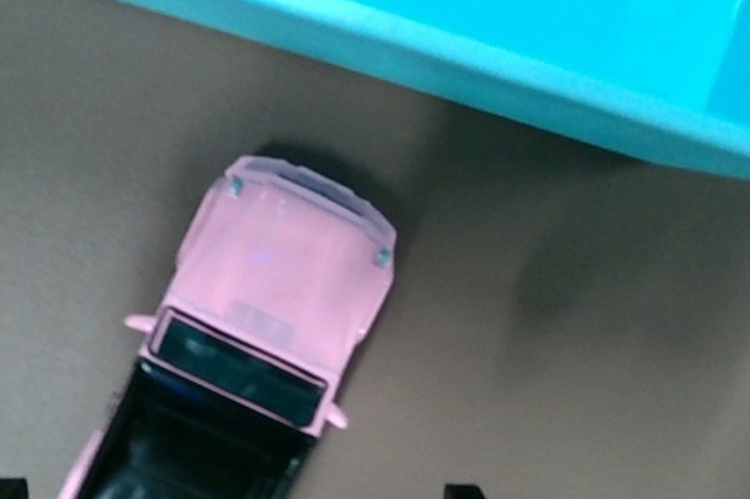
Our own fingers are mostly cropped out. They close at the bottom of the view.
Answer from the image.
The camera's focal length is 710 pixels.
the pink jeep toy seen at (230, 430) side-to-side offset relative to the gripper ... left 2 millimeters
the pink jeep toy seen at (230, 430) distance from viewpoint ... 159 millimeters
